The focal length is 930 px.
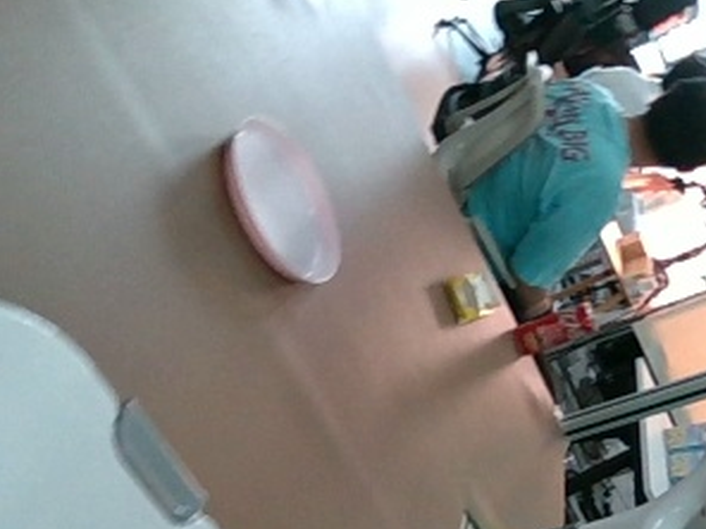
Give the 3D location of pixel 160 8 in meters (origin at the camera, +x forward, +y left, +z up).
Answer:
(0.973, 0.183, 0.247)

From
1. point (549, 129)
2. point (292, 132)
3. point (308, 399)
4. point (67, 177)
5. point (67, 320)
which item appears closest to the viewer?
point (67, 320)

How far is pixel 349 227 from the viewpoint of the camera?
1.185 metres

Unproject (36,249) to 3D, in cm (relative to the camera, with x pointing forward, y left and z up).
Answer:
(67.7, 21.4, 0.8)

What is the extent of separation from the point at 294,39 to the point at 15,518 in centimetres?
97.1

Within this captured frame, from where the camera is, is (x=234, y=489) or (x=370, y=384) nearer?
(x=234, y=489)

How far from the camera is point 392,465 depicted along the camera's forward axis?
3.390ft

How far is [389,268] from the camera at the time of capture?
125.5 centimetres

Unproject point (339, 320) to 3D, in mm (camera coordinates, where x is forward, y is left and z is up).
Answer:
(1056, 13, -65)

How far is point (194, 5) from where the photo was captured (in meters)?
1.037

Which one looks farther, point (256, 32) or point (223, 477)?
point (256, 32)

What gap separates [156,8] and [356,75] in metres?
0.507

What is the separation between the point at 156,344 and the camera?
2.463 ft

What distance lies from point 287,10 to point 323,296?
0.434 meters

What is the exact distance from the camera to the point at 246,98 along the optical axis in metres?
1.067

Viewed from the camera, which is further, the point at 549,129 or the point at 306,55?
the point at 549,129

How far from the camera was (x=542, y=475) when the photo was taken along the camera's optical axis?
152.5cm

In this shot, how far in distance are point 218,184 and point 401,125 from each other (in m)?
0.672

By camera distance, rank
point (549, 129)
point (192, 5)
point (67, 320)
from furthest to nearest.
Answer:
point (549, 129) > point (192, 5) > point (67, 320)

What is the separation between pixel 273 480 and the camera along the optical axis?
81.5cm

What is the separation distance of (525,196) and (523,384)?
0.577 m

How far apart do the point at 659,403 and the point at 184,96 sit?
115.1cm

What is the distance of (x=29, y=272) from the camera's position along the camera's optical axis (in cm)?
66.2
